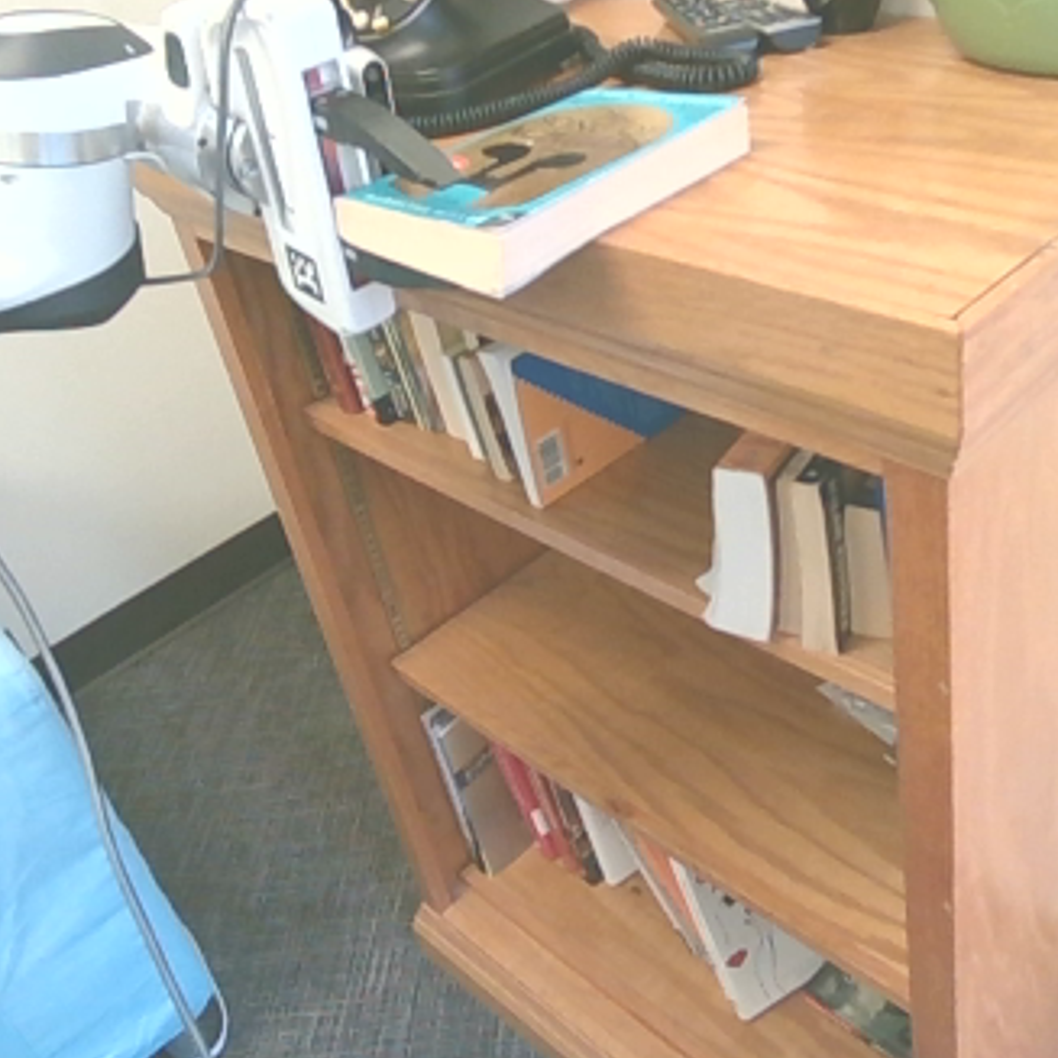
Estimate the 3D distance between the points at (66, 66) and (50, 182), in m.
0.06
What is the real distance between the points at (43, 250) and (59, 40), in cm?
11.7
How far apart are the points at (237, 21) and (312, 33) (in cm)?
3.9
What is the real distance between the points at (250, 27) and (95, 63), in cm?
11.9
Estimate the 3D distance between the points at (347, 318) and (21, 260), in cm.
18.6
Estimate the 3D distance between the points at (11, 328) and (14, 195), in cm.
7.5
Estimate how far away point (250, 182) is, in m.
0.72
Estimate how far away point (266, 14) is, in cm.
63.3
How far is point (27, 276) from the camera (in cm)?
72.5
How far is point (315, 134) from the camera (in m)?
0.67
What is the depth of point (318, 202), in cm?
69.5
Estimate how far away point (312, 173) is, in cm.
68.4
